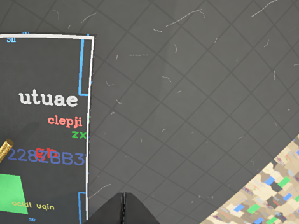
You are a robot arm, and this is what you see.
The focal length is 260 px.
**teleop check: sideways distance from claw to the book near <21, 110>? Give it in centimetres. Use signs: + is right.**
-8.5

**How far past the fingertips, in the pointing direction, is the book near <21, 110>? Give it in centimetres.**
3.8

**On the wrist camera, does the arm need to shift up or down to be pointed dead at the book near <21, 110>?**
up

